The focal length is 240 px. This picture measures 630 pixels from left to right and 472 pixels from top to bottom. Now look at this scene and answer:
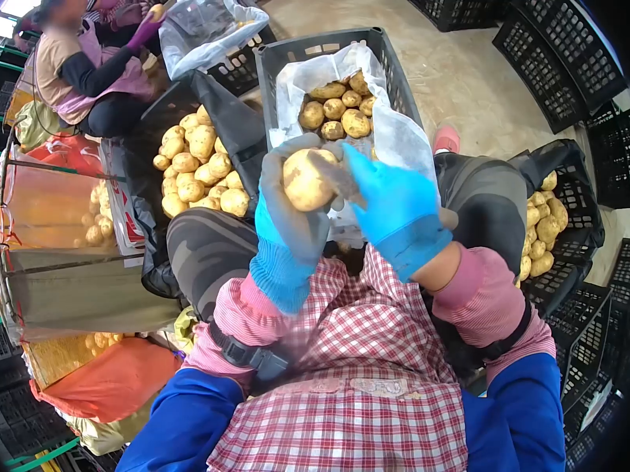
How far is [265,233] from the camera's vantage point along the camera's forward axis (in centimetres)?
23.4

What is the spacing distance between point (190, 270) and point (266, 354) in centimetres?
15.9

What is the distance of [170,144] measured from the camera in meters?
0.587

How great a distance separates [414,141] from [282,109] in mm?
308

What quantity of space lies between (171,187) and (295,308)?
1.965ft

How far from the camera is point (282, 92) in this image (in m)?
0.526

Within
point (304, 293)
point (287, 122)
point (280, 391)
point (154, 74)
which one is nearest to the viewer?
point (280, 391)

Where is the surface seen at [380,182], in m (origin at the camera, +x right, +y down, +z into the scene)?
(0.059, -0.047, 0.207)

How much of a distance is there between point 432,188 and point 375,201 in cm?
6.5

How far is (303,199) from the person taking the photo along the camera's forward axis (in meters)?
0.227

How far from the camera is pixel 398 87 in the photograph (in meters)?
0.457

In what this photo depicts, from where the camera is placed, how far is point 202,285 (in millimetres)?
315

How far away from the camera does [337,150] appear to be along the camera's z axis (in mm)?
241

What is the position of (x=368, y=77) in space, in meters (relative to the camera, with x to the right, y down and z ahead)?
(0.128, -0.349, 0.447)

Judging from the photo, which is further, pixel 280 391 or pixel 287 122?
pixel 287 122

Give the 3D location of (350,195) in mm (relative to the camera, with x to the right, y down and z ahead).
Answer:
(35, -40, 237)

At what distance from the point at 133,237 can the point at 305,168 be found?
58.9 centimetres

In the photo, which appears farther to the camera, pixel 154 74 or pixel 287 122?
pixel 154 74

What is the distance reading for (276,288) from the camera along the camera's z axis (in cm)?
24.5

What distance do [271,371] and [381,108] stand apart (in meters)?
0.507

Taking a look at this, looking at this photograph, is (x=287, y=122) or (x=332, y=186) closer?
(x=332, y=186)

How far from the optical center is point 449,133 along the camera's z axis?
650 millimetres

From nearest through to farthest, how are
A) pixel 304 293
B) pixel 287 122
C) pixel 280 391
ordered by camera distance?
pixel 280 391
pixel 304 293
pixel 287 122
